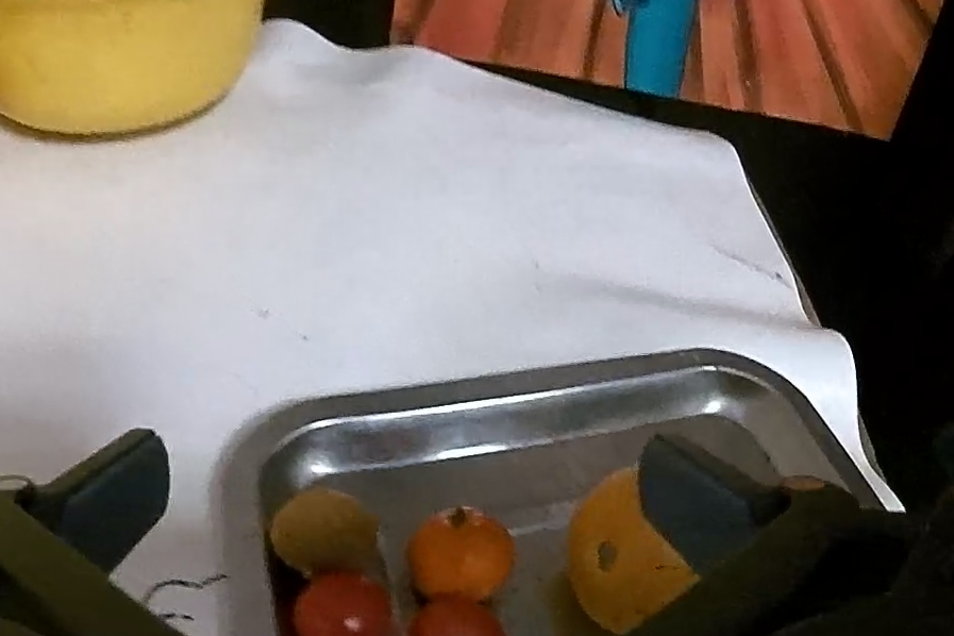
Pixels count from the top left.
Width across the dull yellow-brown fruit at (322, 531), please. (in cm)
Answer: 2.9cm
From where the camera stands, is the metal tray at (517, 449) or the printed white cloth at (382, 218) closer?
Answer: the metal tray
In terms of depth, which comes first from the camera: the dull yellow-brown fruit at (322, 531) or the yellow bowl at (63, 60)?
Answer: the dull yellow-brown fruit
